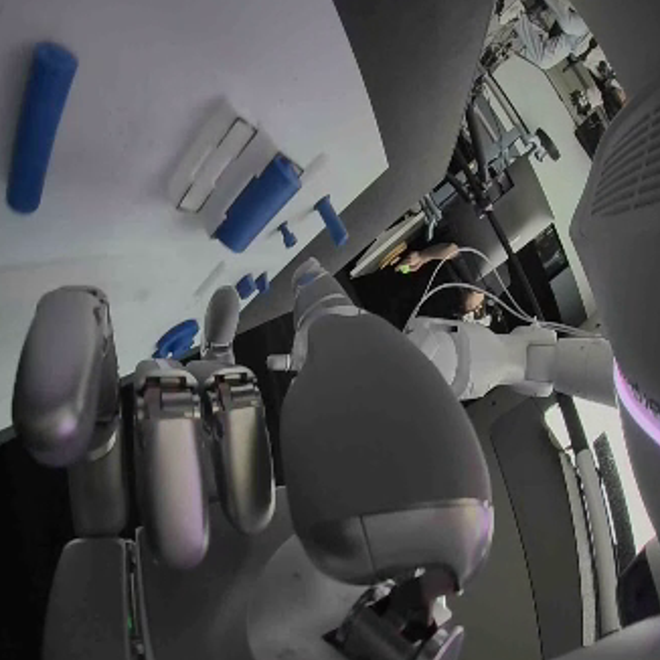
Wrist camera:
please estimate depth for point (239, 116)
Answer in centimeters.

The depth is 10.8 cm.

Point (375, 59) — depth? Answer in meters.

0.156 m, roughly.

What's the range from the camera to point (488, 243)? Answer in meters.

It's about 1.430 m away.

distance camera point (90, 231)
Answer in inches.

Its depth is about 3.9 in.

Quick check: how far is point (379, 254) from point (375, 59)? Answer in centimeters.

About 156.7 cm.

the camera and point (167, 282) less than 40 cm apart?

yep

